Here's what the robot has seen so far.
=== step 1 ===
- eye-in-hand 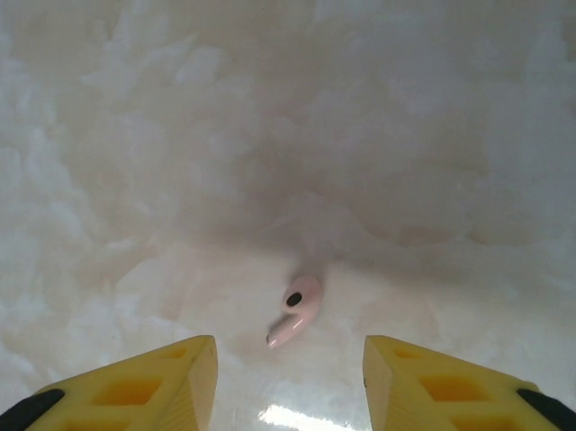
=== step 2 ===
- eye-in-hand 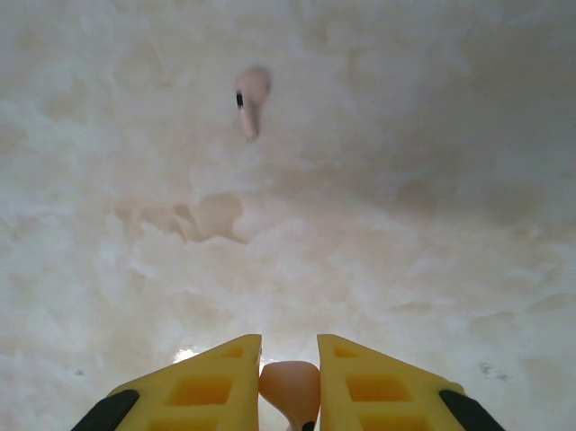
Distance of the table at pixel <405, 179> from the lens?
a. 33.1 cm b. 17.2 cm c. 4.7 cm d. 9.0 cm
b
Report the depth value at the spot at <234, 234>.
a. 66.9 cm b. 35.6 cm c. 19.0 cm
c
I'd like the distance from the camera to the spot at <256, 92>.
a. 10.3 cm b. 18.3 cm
b
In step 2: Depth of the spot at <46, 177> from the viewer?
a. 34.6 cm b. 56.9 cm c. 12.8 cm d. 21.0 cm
d
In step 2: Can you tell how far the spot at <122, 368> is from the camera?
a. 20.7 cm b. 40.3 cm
a
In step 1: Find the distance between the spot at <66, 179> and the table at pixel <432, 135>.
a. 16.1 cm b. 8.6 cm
a
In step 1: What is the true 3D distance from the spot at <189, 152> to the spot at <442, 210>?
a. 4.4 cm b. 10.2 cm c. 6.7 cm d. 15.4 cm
b
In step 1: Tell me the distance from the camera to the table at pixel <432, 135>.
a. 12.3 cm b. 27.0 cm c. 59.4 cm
a
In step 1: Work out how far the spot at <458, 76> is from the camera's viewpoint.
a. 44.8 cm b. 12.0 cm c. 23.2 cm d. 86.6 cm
b
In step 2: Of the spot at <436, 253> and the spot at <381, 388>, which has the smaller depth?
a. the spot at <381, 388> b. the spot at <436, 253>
a
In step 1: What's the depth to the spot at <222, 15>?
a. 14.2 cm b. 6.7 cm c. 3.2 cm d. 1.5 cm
a
